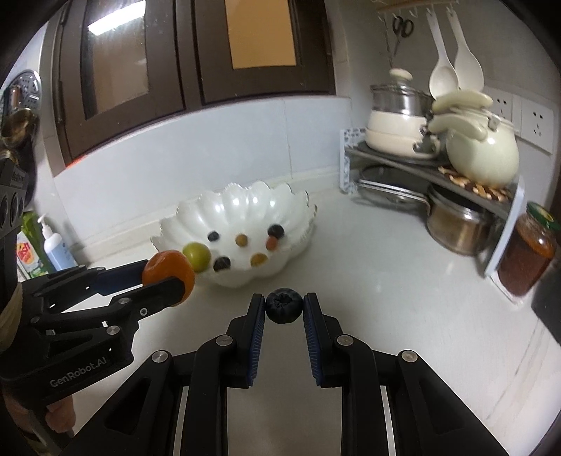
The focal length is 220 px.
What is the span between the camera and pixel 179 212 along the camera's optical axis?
40.2 centimetres

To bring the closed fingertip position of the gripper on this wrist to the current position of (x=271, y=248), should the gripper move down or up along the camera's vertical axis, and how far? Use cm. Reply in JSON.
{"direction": "up", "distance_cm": 2.4}

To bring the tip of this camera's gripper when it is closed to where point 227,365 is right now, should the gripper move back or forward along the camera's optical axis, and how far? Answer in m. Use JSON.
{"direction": "back", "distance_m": 0.060}

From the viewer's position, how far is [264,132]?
0.437 m

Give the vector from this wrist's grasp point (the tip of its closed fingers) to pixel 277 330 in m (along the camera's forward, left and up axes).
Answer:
(0.117, 0.008, -0.072)

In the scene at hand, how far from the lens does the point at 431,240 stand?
1.152 feet

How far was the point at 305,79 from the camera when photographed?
0.451 m

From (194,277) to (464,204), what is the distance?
391 millimetres

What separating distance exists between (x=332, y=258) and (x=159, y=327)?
287 mm

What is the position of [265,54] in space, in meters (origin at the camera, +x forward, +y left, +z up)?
(0.393, 0.045, 0.468)

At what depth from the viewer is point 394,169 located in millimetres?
523

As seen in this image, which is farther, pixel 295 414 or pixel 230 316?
pixel 230 316

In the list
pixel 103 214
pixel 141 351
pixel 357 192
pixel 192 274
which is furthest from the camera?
pixel 357 192

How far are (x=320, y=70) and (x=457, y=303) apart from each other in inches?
24.08

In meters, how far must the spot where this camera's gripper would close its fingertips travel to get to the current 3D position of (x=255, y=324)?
0.039

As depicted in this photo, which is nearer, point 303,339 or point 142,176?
point 303,339

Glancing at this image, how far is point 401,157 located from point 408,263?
201mm

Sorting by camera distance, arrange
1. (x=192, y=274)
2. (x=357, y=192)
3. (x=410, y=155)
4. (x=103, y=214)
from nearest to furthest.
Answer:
(x=192, y=274) < (x=410, y=155) < (x=103, y=214) < (x=357, y=192)

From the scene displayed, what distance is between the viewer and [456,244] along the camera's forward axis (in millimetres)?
302

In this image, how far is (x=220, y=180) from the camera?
46.2 centimetres

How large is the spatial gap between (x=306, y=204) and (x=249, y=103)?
25.7 centimetres

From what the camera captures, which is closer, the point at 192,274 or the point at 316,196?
the point at 192,274

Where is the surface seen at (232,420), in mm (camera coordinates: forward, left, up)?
(157, 50, -178)

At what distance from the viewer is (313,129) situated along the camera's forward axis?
1.552 ft

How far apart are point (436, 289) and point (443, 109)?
0.311m

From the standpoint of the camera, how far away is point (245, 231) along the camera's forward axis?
16.59 inches

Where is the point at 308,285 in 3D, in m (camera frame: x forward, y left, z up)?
(0.304, -0.035, -0.063)
